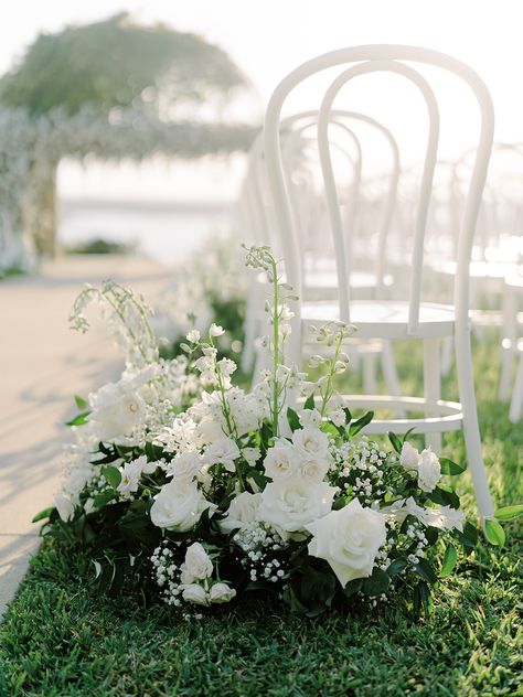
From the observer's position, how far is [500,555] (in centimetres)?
202

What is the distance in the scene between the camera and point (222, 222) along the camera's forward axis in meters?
10.2

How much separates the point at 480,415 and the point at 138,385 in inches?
72.9

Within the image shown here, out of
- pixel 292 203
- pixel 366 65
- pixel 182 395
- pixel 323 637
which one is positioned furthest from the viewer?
pixel 292 203

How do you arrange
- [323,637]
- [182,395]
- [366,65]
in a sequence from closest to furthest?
1. [323,637]
2. [366,65]
3. [182,395]

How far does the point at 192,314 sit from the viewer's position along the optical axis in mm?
2146

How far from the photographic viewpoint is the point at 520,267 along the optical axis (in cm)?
348

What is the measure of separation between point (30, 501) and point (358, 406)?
0.95m

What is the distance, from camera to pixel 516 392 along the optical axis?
3.36m

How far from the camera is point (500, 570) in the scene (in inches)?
76.4

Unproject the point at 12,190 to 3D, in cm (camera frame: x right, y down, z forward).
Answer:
(-344, -219, 1197)

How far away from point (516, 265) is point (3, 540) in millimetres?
2385

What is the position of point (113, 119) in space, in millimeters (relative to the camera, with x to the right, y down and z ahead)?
(-2206, -3404, 12875)

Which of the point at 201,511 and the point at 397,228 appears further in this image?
the point at 397,228

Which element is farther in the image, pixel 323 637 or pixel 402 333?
pixel 402 333

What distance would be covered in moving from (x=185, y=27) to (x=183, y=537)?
15.3 m

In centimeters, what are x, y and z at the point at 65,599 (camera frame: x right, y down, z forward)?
(-40, 51, 176)

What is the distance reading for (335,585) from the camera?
1.68m

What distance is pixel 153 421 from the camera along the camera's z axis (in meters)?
2.05

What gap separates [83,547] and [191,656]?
576 millimetres

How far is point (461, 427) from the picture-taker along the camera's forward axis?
217 centimetres

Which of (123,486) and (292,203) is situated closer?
(123,486)

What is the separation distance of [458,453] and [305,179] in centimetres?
223
